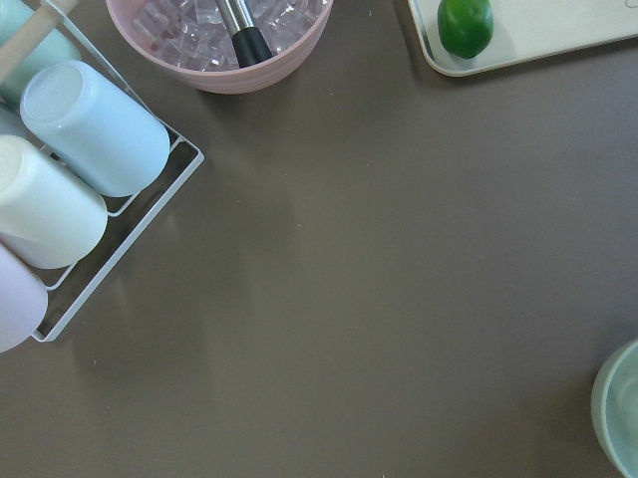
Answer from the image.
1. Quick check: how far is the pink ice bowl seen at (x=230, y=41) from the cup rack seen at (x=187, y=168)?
It's about 12.4 cm.
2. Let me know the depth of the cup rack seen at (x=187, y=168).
The camera is 44.8 cm from the cup rack seen at (x=187, y=168).
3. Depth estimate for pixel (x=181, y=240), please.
Around 44.0 cm.
